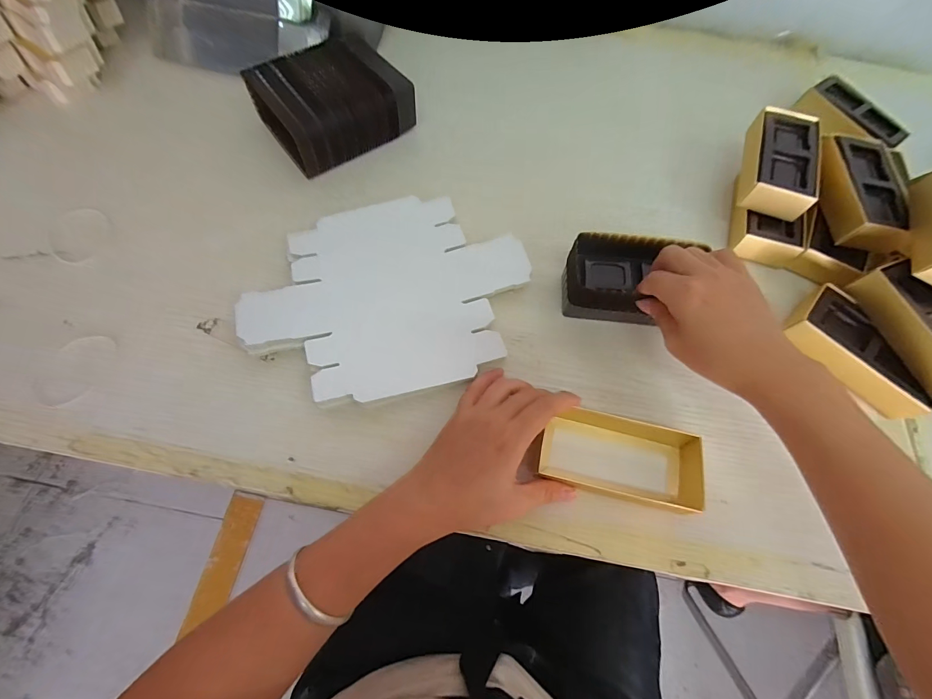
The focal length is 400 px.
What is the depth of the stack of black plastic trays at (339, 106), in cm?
41.3
